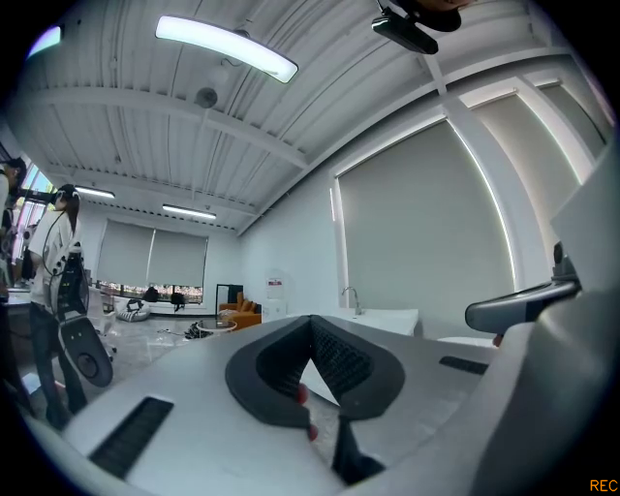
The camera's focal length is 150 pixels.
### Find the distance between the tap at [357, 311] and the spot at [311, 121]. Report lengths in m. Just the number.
2.14

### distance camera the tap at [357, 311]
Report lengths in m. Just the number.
1.20

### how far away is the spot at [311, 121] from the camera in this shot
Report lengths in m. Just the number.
1.44

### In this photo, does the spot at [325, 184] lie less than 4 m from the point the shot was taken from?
yes

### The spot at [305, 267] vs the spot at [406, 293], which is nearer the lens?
spot at [406, 293]

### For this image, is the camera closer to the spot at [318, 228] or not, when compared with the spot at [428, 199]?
no

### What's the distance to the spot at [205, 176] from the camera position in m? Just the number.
2.13

